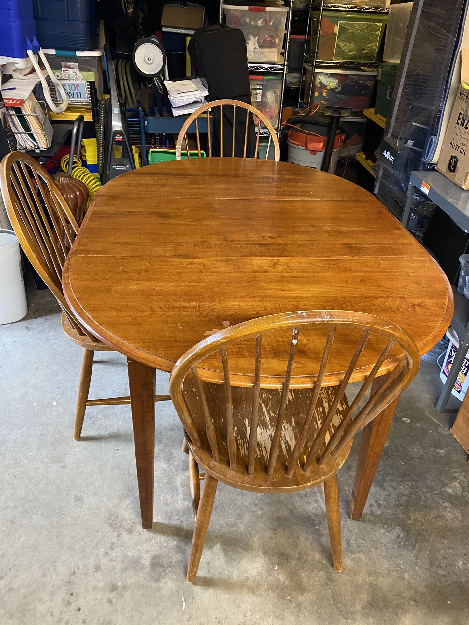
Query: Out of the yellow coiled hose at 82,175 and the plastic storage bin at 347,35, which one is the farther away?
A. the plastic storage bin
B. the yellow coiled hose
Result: A. the plastic storage bin
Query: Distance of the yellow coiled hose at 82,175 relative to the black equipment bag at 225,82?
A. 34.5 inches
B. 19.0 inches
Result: A. 34.5 inches
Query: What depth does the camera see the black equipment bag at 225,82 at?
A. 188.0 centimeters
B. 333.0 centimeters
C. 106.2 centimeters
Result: B. 333.0 centimeters
